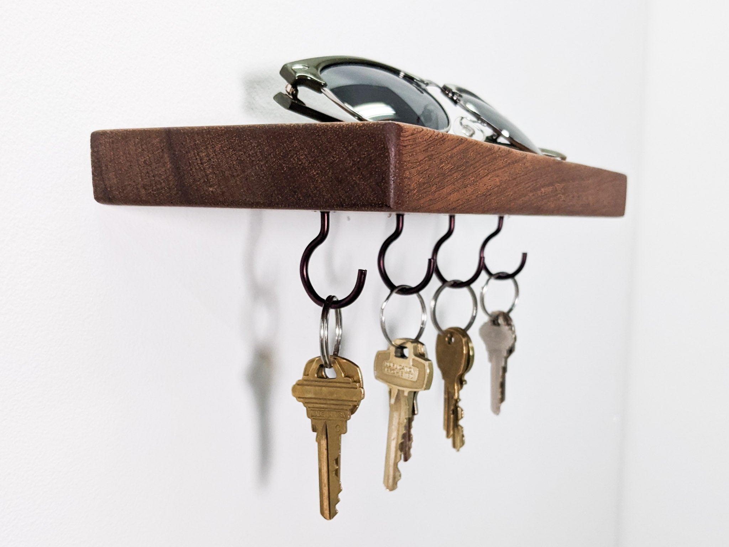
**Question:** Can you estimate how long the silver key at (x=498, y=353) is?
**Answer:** 4.9 cm

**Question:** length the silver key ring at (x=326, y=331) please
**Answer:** 2.6 cm

